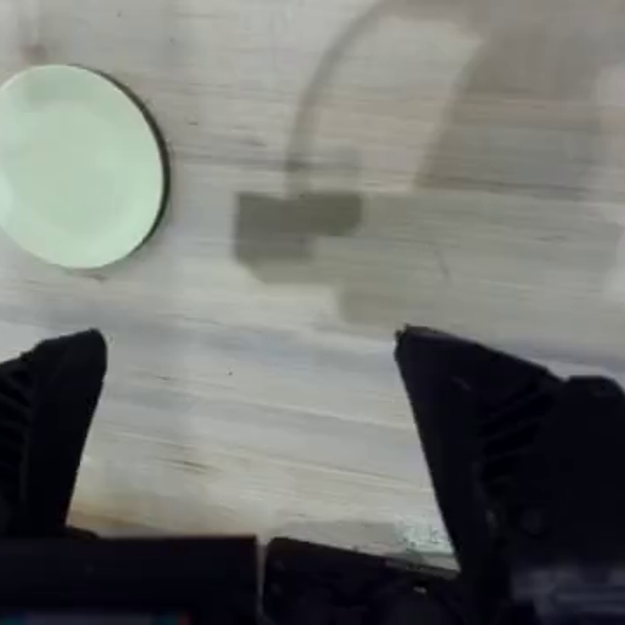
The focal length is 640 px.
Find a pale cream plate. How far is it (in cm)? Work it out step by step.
Location: (68, 153)
Edge pixels: (71, 66), (71, 266)
Size in the image = 266 - 66 = 200 px
Real size ~ 11.3 cm
Depth = focal length * real size / size in the image = 640 * 11.3 / 200 = 36.2 cm
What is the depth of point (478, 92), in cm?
31.0
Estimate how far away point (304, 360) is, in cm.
37.9
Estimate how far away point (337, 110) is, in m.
0.326
